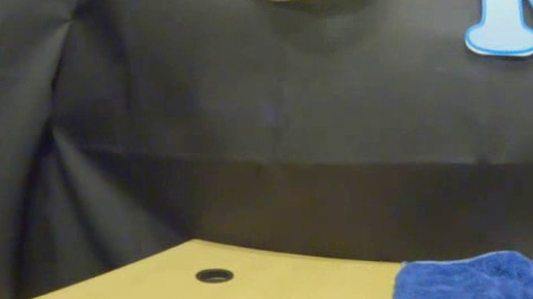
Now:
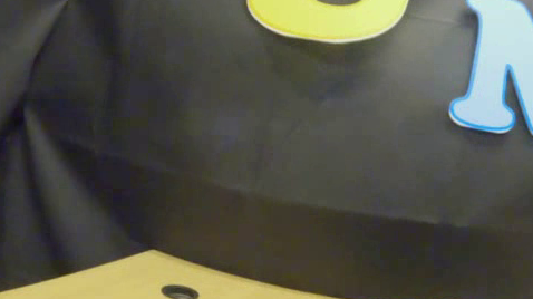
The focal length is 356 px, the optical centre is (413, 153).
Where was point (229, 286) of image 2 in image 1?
[265, 263]
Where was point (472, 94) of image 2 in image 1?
[487, 20]
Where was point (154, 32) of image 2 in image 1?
[155, 29]
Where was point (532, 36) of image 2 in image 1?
out of view
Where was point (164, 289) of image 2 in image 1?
[198, 274]
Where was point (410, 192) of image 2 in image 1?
[441, 135]
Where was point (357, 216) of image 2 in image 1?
[388, 169]
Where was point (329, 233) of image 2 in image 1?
[362, 191]
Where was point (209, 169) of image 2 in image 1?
[230, 145]
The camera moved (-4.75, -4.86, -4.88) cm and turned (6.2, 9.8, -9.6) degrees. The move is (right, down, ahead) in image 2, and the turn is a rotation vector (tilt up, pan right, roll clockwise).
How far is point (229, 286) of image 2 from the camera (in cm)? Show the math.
Match in image 1: (265, 263)
Lens distortion: too large to triangulate
Estimated depth ≈ 52.3 cm
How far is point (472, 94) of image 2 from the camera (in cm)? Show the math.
Match in image 1: (487, 20)
Lens distortion: too large to triangulate
Estimated depth ≈ 65.5 cm
